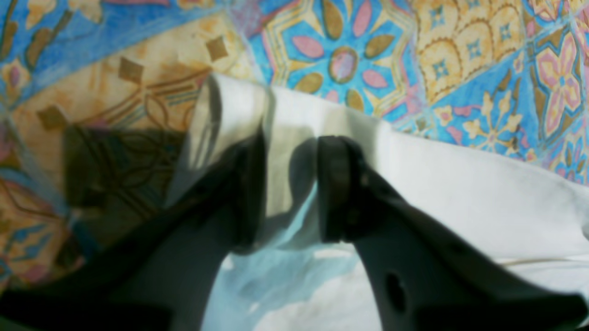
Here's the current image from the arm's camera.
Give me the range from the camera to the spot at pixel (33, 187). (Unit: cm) Estimated at 9.6 cm.
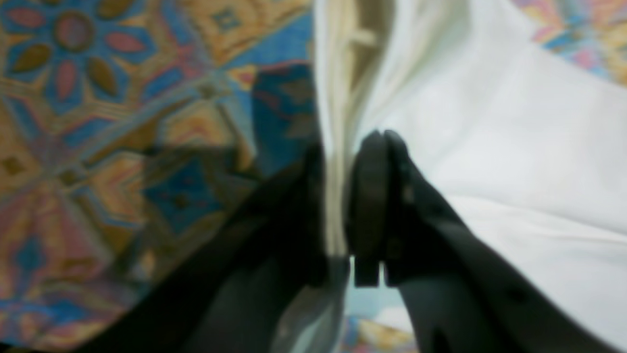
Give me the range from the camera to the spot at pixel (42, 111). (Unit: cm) Estimated at 19.0 cm.
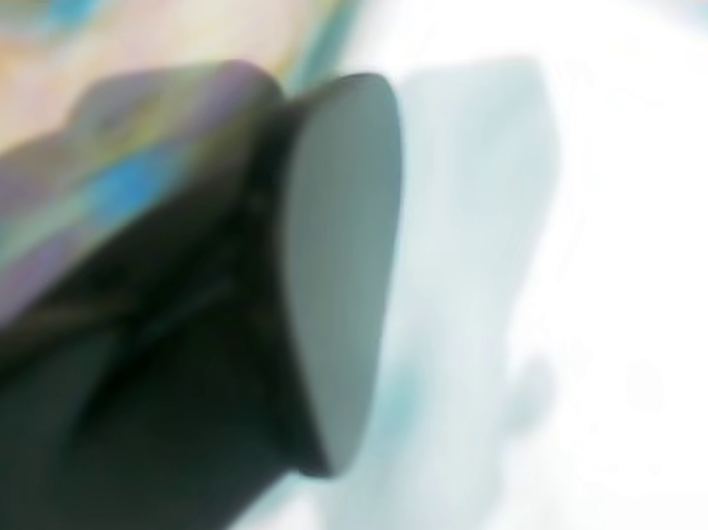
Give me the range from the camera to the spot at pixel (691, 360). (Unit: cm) Estimated at 19.0 cm.
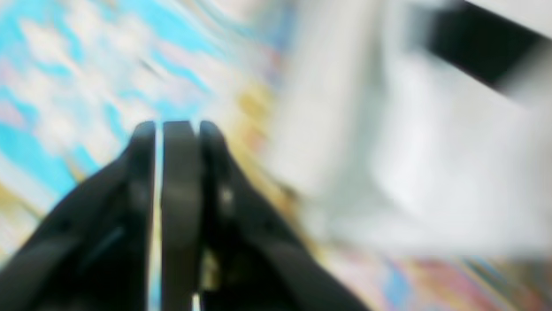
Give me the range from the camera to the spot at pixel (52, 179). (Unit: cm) Estimated at 17.1 cm.
